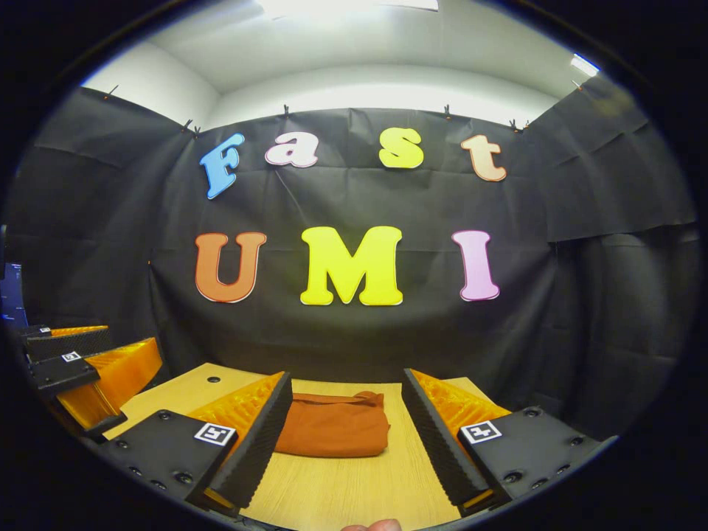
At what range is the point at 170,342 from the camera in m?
0.75

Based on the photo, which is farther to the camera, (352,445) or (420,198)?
(420,198)

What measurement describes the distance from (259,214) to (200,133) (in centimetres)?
61.8

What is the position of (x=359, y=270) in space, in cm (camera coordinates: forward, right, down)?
(82.4, 2.0, 1.9)

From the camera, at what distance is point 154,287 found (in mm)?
717

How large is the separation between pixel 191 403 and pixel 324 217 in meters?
0.87

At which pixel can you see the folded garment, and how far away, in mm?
[334,434], 462 mm

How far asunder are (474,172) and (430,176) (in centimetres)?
23.2

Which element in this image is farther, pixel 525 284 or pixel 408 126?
pixel 408 126

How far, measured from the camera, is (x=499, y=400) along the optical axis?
0.78 meters

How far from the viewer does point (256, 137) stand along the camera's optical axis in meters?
0.84

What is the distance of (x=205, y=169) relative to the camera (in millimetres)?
793

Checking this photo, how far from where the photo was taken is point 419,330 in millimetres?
801

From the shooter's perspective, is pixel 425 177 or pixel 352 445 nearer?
pixel 352 445

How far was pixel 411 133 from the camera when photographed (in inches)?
36.51

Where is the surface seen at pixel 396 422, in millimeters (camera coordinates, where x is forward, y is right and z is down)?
(526, 126, 506)

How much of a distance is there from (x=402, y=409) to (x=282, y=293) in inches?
23.85

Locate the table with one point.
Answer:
[346,494]

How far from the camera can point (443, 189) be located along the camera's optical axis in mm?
888
